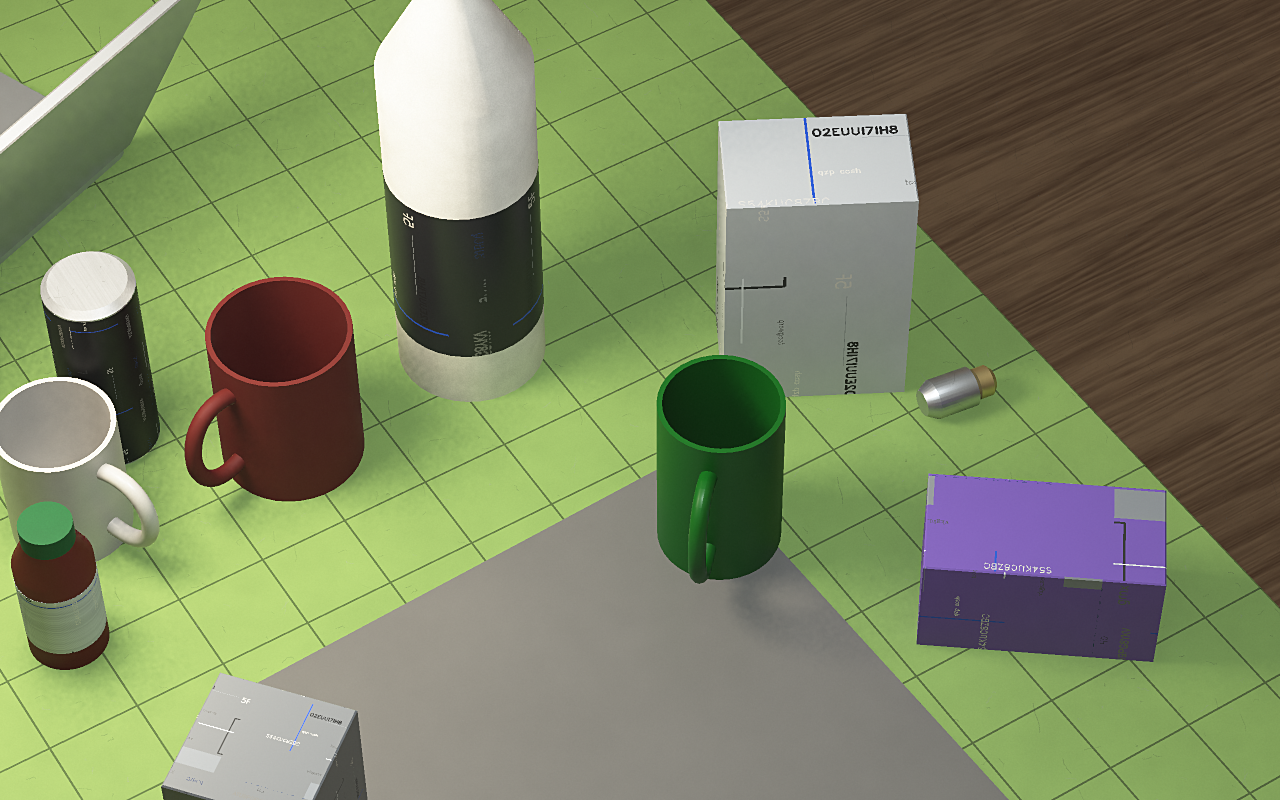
What's the depth to the mug at (x=280, y=419)? Roughly is fine. Answer in a sentence.
I'd say 198cm.
Please tell me the depth of the box at (x=1042, y=567) as seen from the camera. Roughly is fine. Tell me briefly.
Estimated at 191cm.
How far would I have to move to get from the mug at (x=280, y=419) to the box at (x=1042, y=567) in a straight line? Roughly is fine. Tell me briefly.
Roughly 43cm.
how far is it the surface at (x=893, y=730) to the surface at (x=527, y=232)
Roughly is fine. Answer in a sentence.
The distance is about 35cm.
Depth to the surface at (x=303, y=156), please. Roughly is fine. Answer in a sentence.
It's about 222cm away.
Tell me which of the surface at (x=806, y=133) and the surface at (x=1248, y=181) is more distant from the lens. Answer in a sentence.
That's the surface at (x=1248, y=181).
Measure the surface at (x=262, y=344) to the surface at (x=1248, y=181), straight line. Roughly is fine. Tell me briefly.
Close to 151cm.
